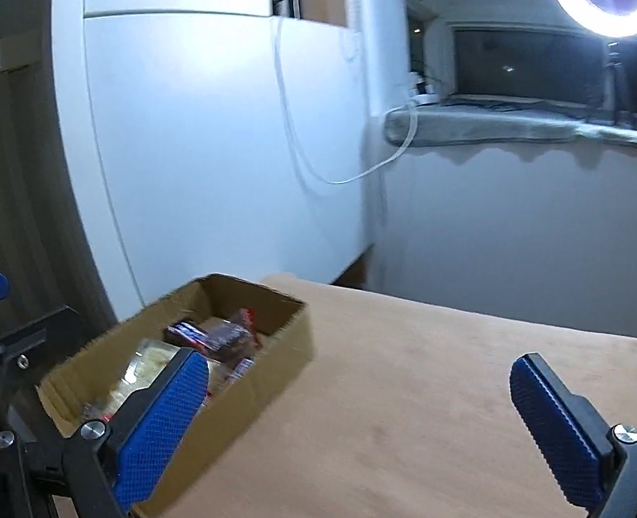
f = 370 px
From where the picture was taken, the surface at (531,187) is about 0.654 m away.
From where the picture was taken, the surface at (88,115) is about 0.284 m away.
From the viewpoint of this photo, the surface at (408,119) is 0.738 m away.
